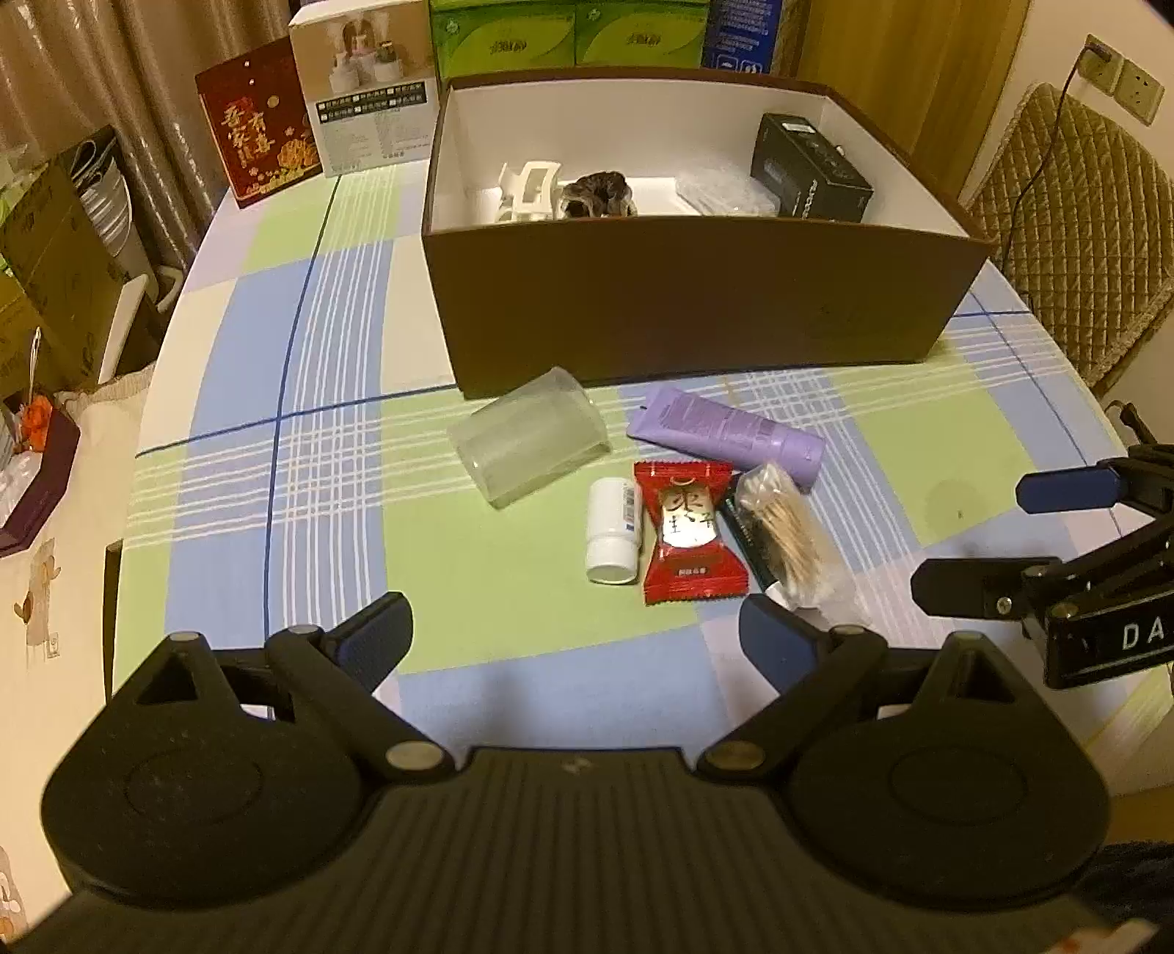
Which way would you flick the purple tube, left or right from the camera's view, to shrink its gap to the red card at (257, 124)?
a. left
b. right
a
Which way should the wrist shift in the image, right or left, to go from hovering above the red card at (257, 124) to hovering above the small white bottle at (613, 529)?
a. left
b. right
b
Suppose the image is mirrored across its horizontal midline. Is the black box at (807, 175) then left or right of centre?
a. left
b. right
b
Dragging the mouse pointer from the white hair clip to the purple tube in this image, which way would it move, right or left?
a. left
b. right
b
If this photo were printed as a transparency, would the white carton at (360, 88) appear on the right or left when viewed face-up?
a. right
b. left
b
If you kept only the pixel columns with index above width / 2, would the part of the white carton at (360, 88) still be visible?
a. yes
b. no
b
